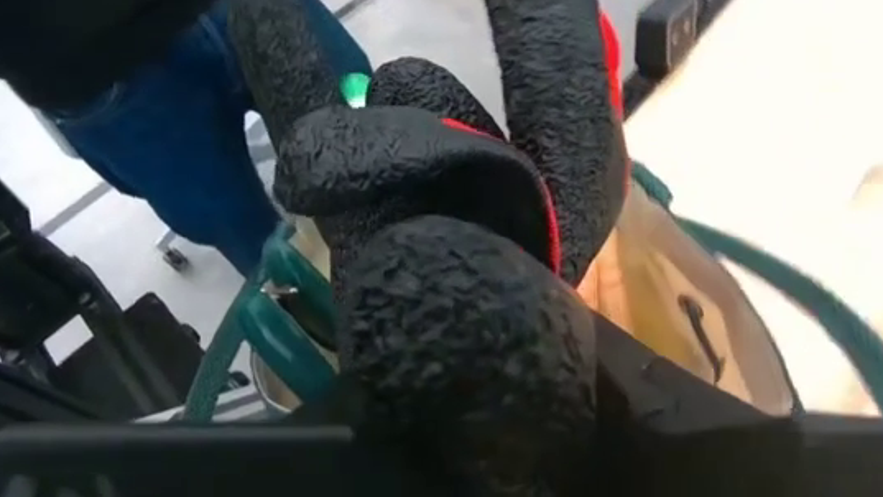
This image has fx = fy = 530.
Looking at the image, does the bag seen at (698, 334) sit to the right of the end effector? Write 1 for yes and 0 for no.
1
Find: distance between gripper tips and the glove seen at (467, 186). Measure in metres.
I'd put it at 0.034 metres.
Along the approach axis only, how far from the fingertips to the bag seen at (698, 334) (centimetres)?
About 3.9 centimetres along the axis.
